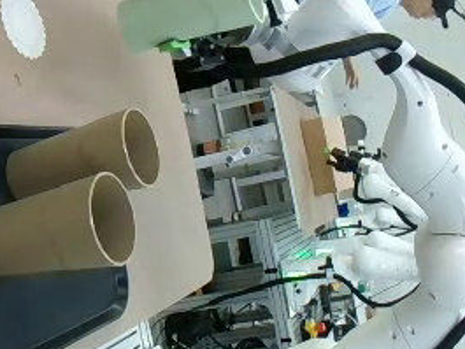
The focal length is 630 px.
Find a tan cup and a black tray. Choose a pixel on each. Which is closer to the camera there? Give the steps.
Tan cup: at (74, 225), depth ≈ 54.9 cm
Black tray: at (20, 320), depth ≈ 67.7 cm
Compare the depths: 54.9 < 67.7
Closer to the camera: tan cup
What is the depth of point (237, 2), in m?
0.674
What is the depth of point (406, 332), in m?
0.897
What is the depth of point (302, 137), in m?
2.716
